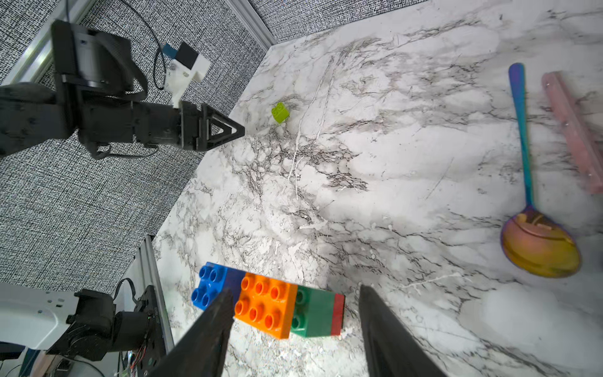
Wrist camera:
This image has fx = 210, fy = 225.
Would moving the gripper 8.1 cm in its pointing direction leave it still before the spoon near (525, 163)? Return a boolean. True
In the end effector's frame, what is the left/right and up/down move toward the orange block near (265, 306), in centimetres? Go 2.1 cm to the left and 5.4 cm down.
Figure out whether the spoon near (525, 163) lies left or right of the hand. I'd say right.
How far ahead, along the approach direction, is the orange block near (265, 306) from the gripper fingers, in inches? The orange block near (265, 306): 1.4 in.
